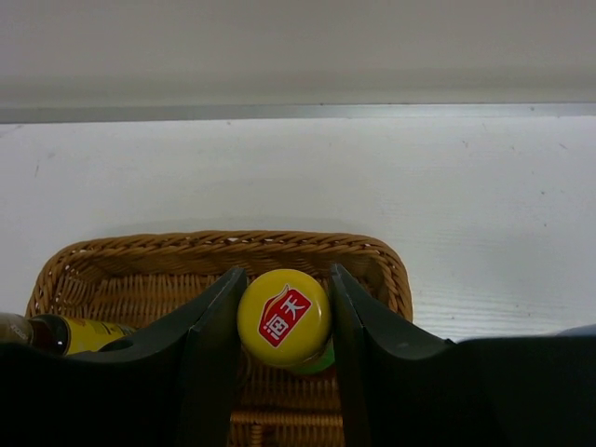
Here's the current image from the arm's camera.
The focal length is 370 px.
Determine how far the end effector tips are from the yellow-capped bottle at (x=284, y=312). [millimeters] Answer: 37
